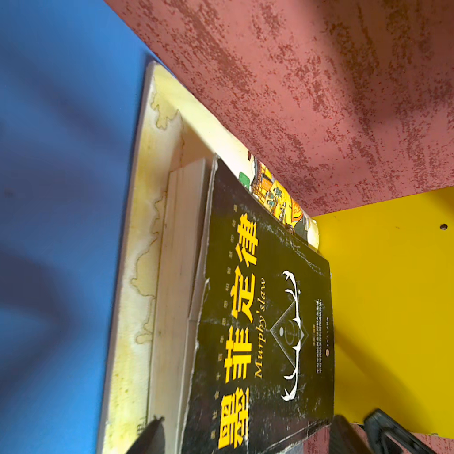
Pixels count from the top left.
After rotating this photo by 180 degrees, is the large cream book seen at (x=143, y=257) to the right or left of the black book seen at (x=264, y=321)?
right
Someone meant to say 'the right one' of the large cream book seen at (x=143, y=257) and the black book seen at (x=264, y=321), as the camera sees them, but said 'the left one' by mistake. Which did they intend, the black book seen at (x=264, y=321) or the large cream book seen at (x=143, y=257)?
the black book
